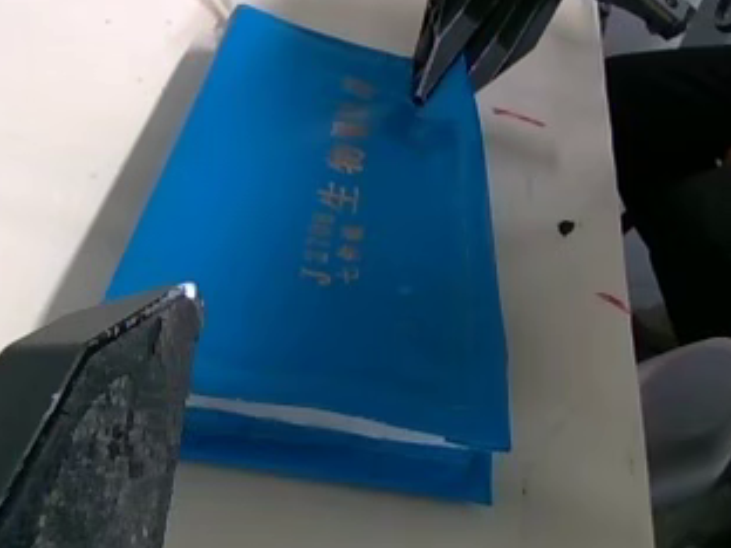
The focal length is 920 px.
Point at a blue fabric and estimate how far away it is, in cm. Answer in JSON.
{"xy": [317, 202], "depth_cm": 23.8}
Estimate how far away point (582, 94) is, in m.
0.36
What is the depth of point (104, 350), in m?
0.08
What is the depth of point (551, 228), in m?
0.28
